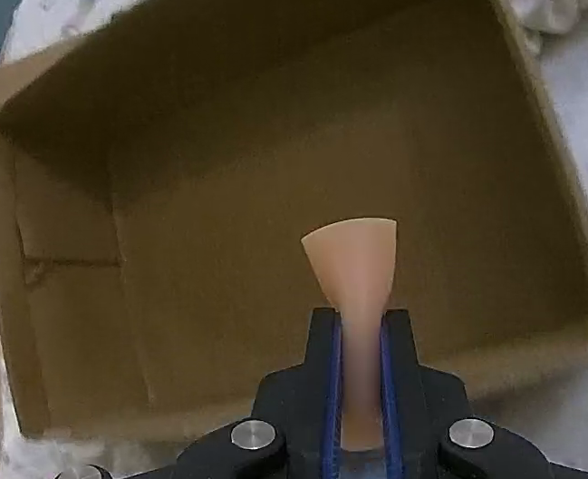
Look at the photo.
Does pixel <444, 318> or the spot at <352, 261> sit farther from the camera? The farther one is pixel <444, 318>.
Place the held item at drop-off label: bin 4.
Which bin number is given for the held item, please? Bin 4.
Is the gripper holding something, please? Yes, it is.
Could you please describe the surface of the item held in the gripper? Its surface looks smooth and plain, with no visible pattern.
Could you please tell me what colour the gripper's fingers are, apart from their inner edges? The gripper's fingers are black.
